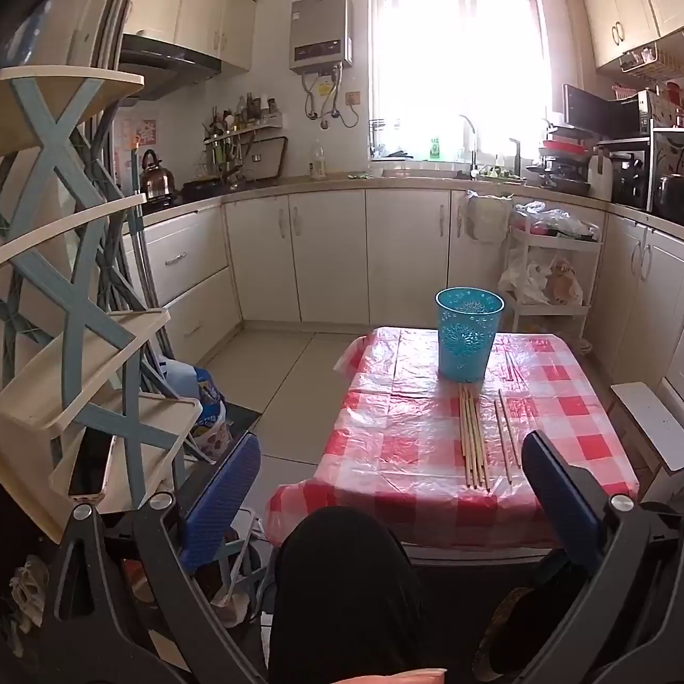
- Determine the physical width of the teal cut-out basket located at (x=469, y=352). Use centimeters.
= 10.8
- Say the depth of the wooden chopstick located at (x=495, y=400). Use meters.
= 0.581
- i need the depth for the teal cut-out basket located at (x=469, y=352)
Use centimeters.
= 59.4
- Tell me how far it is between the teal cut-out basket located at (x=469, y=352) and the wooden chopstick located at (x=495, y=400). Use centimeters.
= 10.3
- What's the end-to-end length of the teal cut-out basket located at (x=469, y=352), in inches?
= 7.7
